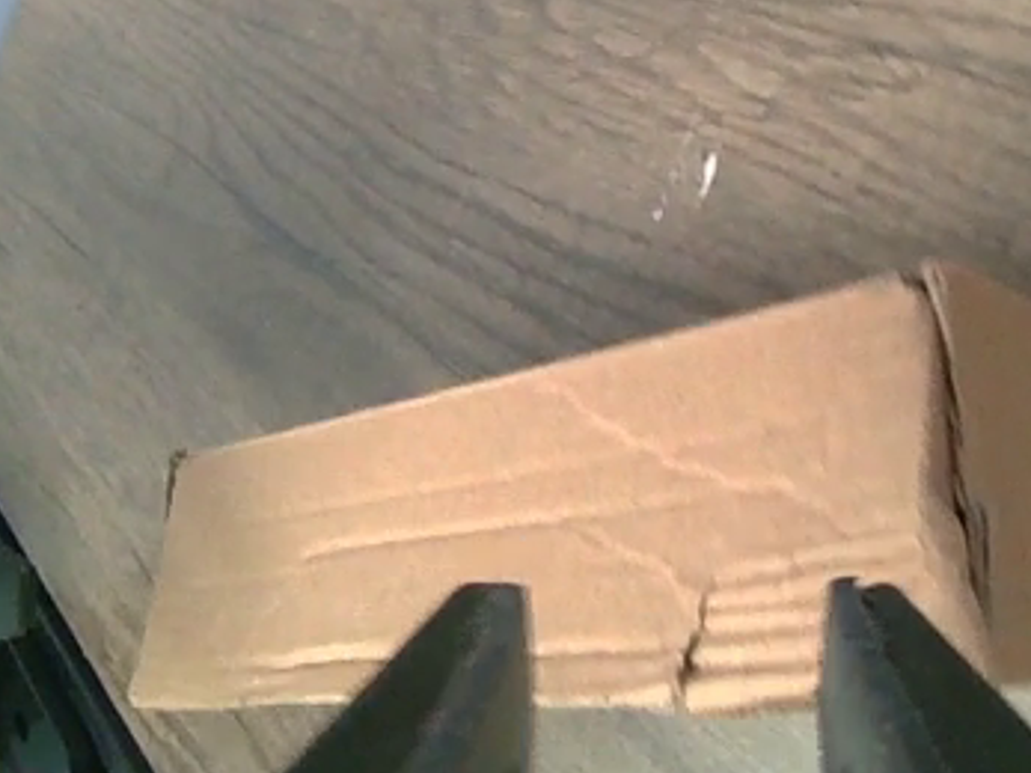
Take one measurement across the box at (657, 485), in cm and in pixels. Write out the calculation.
Real size: about 5.0 cm
Edges: (644, 343), (678, 704)
Size in pixels = sqrt((678 - 644)^2 + (704 - 343)^2) = 363 px
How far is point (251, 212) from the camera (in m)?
0.422
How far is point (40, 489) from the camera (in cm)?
48.9
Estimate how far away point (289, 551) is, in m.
0.210
